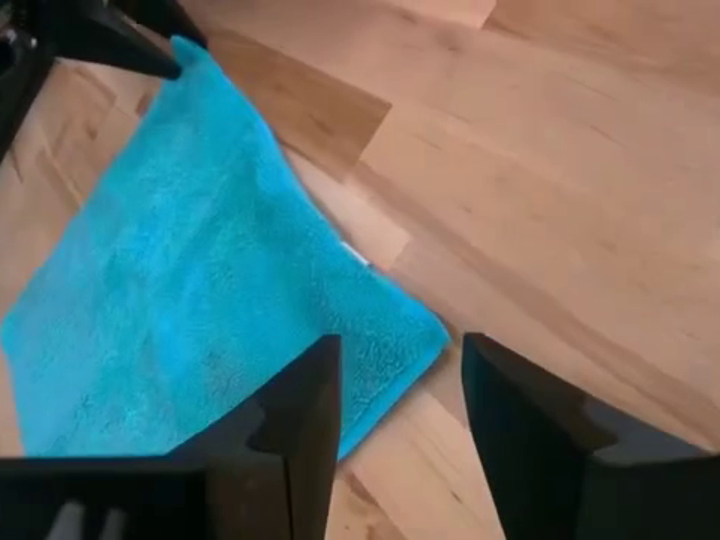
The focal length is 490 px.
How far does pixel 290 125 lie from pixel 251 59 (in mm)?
71

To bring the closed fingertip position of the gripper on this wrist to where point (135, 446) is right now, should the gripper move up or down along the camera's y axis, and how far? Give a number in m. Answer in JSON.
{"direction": "down", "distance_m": 0.080}

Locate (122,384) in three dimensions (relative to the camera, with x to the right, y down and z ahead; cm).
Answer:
(-14.3, 6.9, 29.2)

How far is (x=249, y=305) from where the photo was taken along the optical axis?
24.5 centimetres

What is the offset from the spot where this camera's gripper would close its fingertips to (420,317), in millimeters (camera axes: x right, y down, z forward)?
(12, -1, 78)

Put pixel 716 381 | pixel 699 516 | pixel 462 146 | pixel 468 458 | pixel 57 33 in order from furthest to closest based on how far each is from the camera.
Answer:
pixel 57 33 → pixel 462 146 → pixel 468 458 → pixel 716 381 → pixel 699 516

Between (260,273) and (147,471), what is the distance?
21.5 centimetres

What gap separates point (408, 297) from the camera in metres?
0.193

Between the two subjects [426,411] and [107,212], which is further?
[107,212]

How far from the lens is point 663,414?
13.7 cm

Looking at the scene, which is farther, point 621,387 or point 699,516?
point 621,387

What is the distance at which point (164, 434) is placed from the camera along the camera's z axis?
25.8 cm

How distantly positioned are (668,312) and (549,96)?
0.089m

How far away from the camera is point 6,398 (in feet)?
1.237

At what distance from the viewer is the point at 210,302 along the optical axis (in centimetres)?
26.3

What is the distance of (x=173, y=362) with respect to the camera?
269 mm

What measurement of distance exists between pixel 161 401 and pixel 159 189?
0.139 m

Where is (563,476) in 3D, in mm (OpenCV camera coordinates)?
(27, 27, 63)

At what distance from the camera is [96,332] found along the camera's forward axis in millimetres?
323

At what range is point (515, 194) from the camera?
0.589ft

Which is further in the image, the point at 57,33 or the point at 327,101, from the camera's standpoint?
the point at 57,33

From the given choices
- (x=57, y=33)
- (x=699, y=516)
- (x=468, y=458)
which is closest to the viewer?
(x=699, y=516)

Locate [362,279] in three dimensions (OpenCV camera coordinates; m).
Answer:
(0.001, 0.004, 0.208)

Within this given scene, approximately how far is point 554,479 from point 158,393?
0.822ft

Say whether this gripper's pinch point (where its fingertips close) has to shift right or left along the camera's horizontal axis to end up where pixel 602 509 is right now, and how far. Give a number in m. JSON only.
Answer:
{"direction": "right", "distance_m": 0.017}

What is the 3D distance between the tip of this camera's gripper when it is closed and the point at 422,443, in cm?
8.1
